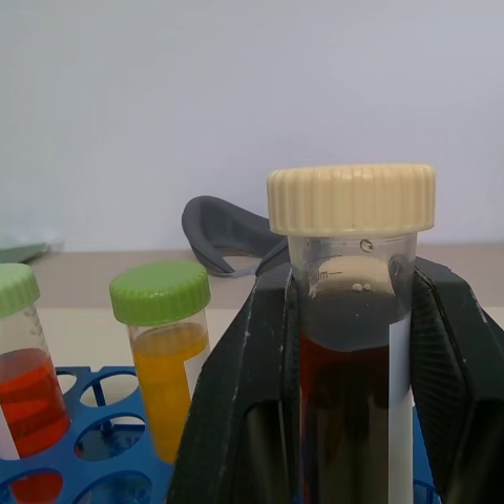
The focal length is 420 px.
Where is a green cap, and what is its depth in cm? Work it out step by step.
Location: (159, 293)
Opposite edges: (112, 303), (208, 283)
Span in pixels = sqrt((208 - 112)^2 + (303 - 283)^2) = 98 px
Real span ≈ 3.5 cm
Depth = focal length * real span / span in pixels = 420 * 3.5 / 98 = 15.0 cm
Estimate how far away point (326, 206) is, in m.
0.072
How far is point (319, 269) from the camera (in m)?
0.078
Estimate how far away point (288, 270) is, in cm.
8.8
